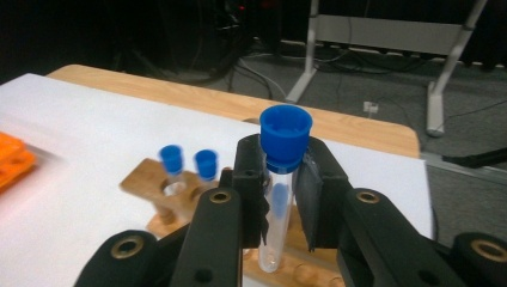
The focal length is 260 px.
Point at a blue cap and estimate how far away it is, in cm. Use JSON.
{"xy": [286, 120], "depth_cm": 8.2}
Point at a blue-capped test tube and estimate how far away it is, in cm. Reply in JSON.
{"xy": [171, 154], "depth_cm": 18.7}
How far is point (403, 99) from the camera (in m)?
1.504
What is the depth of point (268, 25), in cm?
174.4
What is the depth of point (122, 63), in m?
1.557
